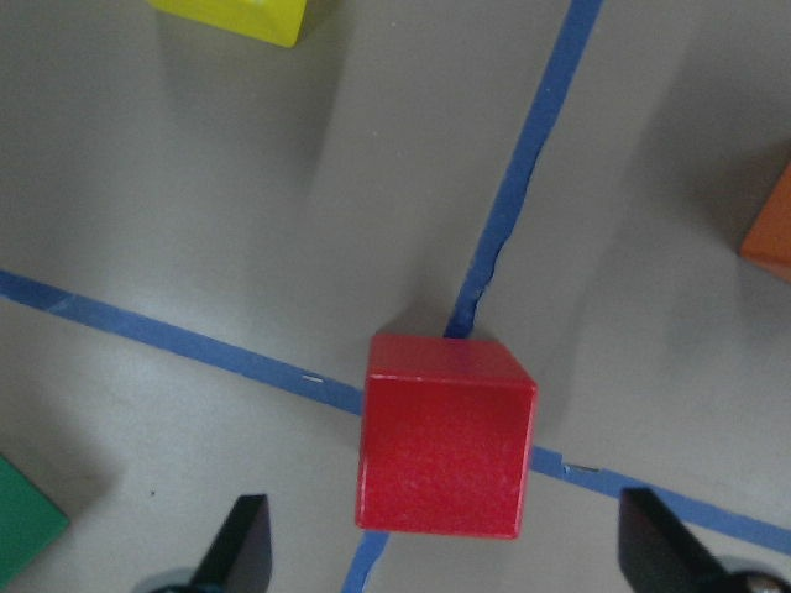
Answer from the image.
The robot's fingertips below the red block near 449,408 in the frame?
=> yes
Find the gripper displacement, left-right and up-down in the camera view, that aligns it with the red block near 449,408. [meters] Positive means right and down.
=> +0.003, -0.026
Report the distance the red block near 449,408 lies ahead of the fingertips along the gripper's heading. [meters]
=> 0.005
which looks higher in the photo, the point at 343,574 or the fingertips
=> the fingertips
